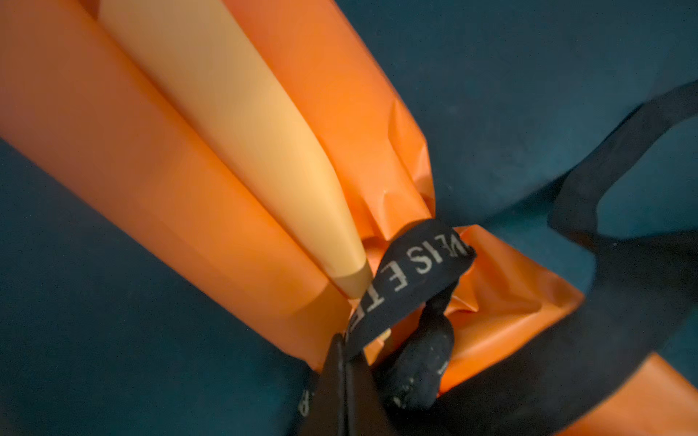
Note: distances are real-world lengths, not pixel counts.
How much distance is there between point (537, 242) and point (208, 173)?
7.46 inches

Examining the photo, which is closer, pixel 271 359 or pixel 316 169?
pixel 316 169

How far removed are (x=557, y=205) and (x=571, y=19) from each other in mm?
130

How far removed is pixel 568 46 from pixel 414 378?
0.23 meters

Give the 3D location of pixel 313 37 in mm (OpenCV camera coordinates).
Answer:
(-11, -57, 86)

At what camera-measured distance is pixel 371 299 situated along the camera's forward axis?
8.6 cm

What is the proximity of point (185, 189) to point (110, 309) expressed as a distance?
0.303 ft

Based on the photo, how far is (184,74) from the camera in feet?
0.26

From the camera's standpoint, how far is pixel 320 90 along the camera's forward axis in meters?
0.09

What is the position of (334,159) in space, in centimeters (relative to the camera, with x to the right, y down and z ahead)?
(-0.4, -1.8, 8.8)

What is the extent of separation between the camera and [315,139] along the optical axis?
3.37 inches

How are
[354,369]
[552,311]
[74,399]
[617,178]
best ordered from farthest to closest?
[617,178] > [74,399] > [552,311] > [354,369]

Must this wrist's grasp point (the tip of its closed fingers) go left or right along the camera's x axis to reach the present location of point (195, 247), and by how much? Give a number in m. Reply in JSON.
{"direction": "left", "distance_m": 0.055}

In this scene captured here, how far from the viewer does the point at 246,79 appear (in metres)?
0.08

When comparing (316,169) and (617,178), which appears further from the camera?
(617,178)

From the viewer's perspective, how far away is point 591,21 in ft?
0.58

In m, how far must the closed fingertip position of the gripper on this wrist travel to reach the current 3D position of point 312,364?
0.02

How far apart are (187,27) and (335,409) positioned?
0.11 metres

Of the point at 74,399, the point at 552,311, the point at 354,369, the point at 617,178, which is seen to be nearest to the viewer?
the point at 354,369

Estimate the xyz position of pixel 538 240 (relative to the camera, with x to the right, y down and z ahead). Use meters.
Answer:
(0.125, 0.017, 0.158)

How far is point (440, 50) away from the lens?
0.527 ft

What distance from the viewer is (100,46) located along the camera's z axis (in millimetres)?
78

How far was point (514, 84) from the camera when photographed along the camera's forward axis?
0.17 meters

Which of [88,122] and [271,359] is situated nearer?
[88,122]

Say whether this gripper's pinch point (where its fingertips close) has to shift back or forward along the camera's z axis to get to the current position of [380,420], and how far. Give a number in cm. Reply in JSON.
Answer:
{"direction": "back", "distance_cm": 3.7}

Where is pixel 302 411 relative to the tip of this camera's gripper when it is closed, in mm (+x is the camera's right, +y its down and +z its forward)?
(-20, 38, 23)

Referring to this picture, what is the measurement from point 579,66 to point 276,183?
22.8 centimetres
